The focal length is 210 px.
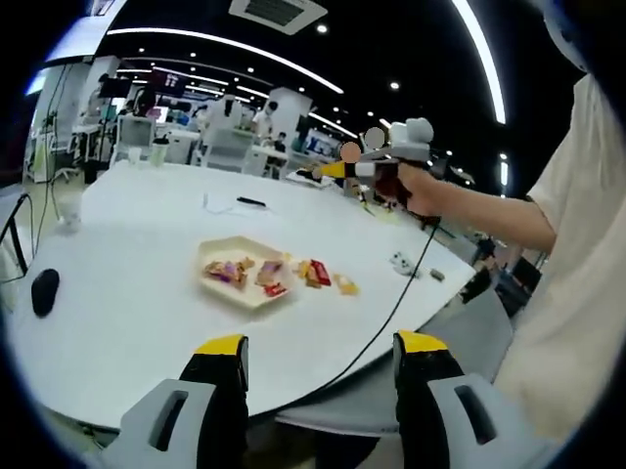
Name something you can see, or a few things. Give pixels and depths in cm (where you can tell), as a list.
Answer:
- shallow cream tray [226, 250]: 44.4 cm
- black cable [391, 314]
- black mouse [44, 291]

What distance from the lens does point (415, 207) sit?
317 mm

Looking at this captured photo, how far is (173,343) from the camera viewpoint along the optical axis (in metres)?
0.21

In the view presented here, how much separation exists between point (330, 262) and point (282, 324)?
0.976 feet

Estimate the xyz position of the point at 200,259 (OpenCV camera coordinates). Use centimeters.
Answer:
(-22.9, 3.9, 36.0)

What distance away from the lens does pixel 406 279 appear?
703mm

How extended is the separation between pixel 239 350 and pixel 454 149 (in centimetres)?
578.6

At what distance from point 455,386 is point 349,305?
42.1cm

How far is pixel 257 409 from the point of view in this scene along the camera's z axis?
18.5 cm

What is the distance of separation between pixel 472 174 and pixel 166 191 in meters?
6.33

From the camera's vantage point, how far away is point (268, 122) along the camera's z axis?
12.551ft

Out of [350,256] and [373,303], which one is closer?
[373,303]

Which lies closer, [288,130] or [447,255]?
[447,255]

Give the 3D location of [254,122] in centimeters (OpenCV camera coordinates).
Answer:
(-130.2, -244.7, 371.9)

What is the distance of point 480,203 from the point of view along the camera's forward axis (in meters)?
0.24

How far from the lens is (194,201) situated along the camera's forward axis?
60.9 cm

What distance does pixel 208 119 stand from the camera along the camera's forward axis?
1.87 metres

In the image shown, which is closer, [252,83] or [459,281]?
[459,281]
